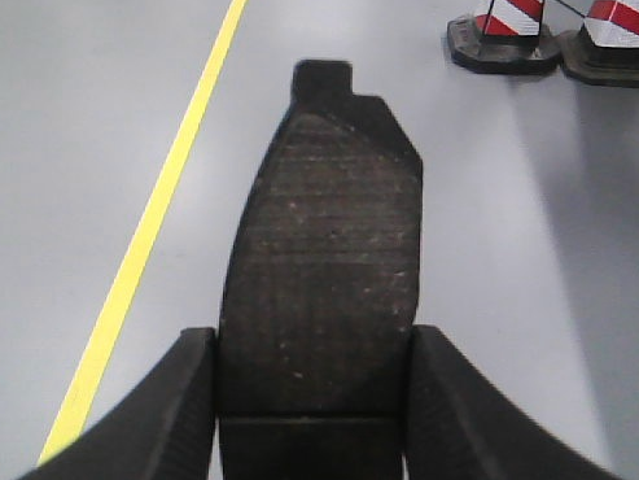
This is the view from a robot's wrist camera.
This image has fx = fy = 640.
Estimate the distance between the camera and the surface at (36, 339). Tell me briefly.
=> Looks like 134 centimetres.
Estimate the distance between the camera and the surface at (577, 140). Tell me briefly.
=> Looks like 192 centimetres.
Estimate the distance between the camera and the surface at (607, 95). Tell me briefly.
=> Looks like 212 centimetres.
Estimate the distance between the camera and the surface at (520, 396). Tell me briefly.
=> Looks like 128 centimetres.
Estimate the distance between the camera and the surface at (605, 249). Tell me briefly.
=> Looks like 159 centimetres.
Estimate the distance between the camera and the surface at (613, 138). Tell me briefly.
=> Looks like 194 centimetres.
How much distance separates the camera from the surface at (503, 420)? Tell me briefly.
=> 9 centimetres, roughly.
